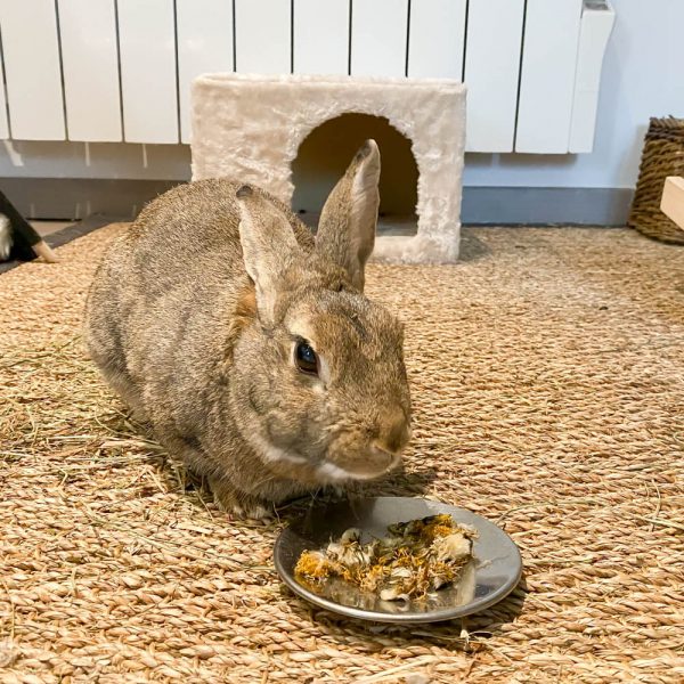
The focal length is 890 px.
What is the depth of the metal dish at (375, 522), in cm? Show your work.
Endpoints: (273, 559), (521, 559)
Physical span ≈ 12.8 cm
Span in the image = 521 - 273 = 248 px
Distance = focal length * physical span / span in the image = 890 * 12.8 / 248 = 45.9 cm
